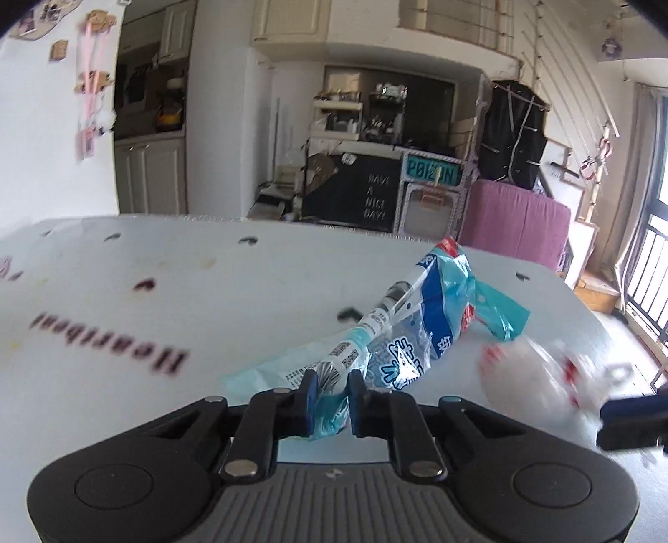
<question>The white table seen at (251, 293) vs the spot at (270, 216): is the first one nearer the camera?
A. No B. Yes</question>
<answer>B</answer>
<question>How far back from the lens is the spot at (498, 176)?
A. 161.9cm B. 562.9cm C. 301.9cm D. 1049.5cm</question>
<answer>A</answer>
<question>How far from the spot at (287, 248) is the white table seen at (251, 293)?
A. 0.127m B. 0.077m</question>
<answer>A</answer>
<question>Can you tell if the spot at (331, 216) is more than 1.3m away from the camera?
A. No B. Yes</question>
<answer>B</answer>
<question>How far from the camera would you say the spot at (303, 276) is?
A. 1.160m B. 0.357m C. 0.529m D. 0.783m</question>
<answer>B</answer>
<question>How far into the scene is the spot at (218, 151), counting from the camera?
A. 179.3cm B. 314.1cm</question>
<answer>A</answer>
